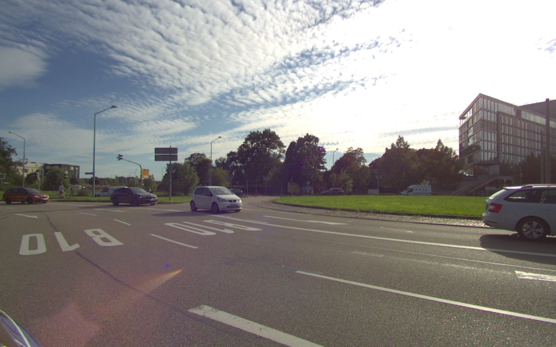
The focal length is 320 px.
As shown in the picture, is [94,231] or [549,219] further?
[94,231]

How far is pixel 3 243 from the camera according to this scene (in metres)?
8.53

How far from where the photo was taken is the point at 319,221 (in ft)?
43.6

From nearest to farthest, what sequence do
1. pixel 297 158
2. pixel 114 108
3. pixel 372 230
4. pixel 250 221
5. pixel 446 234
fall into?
1. pixel 446 234
2. pixel 372 230
3. pixel 250 221
4. pixel 114 108
5. pixel 297 158

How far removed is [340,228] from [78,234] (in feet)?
27.9

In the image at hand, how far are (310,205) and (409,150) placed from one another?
183ft

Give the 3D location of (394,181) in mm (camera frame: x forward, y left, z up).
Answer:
(69275, -25318, -1653)

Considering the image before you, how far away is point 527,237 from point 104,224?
1454cm

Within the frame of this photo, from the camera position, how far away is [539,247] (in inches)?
297

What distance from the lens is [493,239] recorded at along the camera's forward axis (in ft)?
28.4

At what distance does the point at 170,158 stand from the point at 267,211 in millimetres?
13917

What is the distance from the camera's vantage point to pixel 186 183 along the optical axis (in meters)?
62.0

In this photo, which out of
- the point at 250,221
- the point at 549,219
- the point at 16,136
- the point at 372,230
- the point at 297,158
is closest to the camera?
the point at 549,219

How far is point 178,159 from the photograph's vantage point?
29226 mm

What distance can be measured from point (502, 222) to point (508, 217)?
0.61 feet

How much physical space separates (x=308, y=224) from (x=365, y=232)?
266 centimetres

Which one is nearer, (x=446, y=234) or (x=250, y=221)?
(x=446, y=234)

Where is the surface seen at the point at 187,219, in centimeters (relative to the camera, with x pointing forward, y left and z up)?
(1432, 408, -205)

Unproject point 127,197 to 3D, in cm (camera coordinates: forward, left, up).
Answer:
(2559, 1215, -190)

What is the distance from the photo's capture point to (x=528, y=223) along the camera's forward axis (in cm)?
839

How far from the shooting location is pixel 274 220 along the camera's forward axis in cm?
1382

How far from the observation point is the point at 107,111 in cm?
3583
